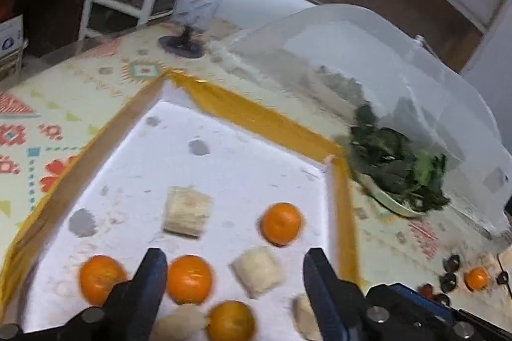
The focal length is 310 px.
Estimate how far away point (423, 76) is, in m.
0.504
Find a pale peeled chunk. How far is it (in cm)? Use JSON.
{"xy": [259, 272], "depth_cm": 20.7}
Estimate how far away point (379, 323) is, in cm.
6.8
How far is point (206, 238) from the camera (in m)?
0.240
